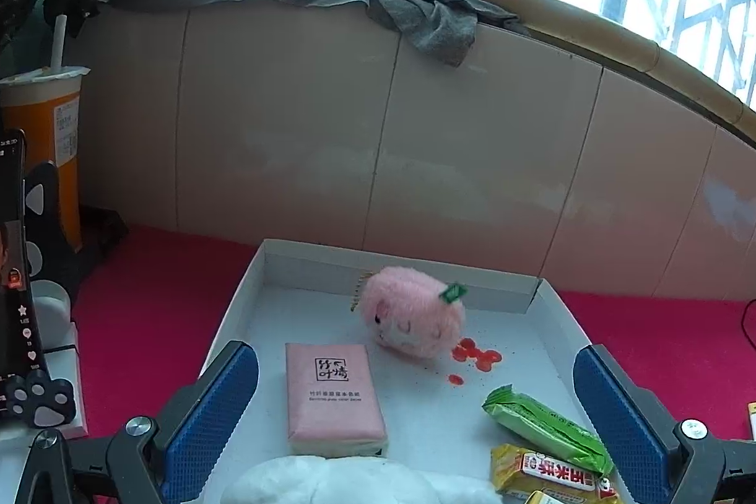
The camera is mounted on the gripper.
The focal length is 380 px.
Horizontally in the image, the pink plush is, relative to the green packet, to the left.
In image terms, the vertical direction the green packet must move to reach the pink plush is up.
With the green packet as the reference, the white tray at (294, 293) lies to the left in the picture.
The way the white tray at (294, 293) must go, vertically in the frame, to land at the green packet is down.
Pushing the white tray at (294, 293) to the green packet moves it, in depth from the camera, closer
